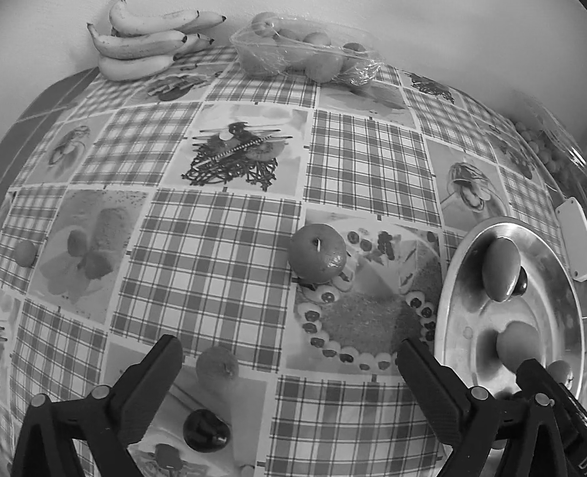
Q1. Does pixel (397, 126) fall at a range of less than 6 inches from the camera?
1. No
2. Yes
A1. 1.

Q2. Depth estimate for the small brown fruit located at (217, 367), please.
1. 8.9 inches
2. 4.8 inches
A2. 2.

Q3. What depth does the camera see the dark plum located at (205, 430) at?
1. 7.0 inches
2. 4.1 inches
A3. 2.

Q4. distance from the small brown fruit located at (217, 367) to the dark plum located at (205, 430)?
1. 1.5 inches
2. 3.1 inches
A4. 1.

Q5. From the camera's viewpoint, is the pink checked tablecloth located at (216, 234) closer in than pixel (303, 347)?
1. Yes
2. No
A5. 2.

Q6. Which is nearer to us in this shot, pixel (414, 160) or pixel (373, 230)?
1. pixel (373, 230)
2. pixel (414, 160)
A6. 1.

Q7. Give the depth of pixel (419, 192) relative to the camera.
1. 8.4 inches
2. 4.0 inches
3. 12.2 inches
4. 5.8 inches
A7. 1.

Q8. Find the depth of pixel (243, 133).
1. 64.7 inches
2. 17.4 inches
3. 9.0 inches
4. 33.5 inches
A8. 3.

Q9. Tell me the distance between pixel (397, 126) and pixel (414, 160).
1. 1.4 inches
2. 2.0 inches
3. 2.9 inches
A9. 2.

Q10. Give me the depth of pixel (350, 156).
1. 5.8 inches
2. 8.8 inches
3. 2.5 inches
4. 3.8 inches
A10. 2.

